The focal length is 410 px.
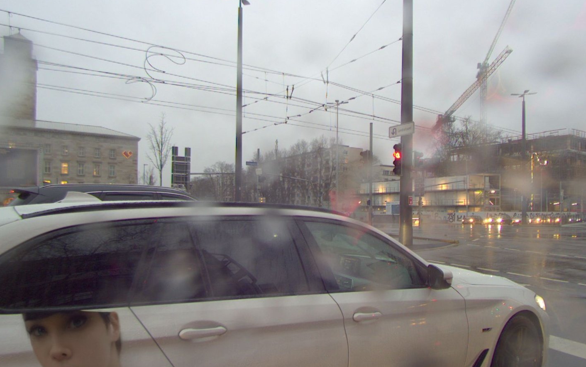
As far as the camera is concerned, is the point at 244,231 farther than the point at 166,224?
Yes

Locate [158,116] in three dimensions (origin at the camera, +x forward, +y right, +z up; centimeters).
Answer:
(2201, -727, 343)

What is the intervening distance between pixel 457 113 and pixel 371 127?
292 cm

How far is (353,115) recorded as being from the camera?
50.2ft

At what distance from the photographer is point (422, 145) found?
48.3 ft

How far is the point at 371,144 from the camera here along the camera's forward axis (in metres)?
15.4

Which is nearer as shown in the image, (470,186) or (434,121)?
(434,121)

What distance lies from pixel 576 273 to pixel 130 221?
933cm

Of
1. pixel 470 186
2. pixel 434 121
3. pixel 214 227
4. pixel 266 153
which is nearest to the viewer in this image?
pixel 214 227

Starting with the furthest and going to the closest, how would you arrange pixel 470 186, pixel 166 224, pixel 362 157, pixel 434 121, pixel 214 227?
pixel 470 186 > pixel 362 157 > pixel 434 121 > pixel 214 227 > pixel 166 224

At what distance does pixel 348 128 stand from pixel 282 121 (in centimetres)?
858

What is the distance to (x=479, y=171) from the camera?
3087 inches

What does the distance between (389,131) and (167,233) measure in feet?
45.9

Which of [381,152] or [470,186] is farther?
[470,186]

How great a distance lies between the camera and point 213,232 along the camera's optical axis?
2.14 metres

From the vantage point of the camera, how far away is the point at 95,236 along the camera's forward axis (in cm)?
189

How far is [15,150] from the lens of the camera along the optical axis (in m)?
46.0

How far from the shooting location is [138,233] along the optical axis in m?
2.00

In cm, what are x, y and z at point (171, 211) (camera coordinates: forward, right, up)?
(205, -61, -14)

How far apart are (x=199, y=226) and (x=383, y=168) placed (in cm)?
1369

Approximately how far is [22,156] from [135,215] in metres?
53.9

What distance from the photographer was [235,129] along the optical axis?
1006 inches

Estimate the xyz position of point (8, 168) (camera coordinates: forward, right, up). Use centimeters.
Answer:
(4556, -3234, 164)
